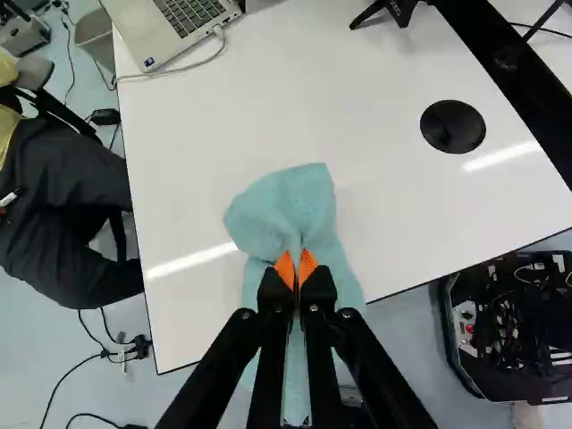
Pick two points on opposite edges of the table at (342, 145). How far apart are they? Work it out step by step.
Physical span ≈ 58.8 cm
Opposite edges: (135, 217), (499, 92)
Span in the image = √((499 − 135)² + (217 − 92)²) = 385 px
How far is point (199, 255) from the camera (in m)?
0.306
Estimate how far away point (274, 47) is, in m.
0.381
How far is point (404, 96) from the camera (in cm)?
33.1
